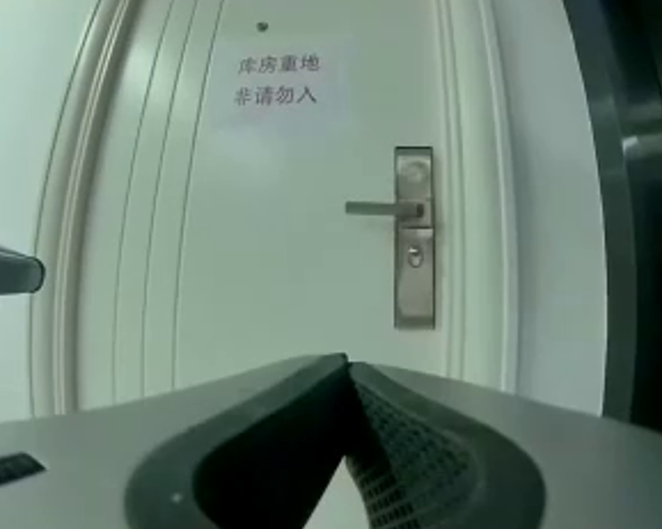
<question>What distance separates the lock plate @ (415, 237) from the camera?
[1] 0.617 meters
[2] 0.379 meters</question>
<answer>[1] 0.617 meters</answer>
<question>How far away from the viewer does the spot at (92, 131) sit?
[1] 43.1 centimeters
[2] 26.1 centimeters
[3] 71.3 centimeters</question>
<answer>[3] 71.3 centimeters</answer>
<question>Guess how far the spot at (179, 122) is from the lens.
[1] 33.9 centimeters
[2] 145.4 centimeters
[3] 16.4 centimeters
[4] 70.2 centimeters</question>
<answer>[4] 70.2 centimeters</answer>
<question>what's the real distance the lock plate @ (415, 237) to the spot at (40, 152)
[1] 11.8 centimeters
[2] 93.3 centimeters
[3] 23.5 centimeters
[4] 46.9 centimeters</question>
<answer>[2] 93.3 centimeters</answer>
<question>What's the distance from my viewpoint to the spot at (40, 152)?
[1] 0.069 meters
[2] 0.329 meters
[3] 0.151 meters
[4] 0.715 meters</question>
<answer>[4] 0.715 meters</answer>
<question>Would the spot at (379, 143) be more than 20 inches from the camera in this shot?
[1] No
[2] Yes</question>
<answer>[2] Yes</answer>
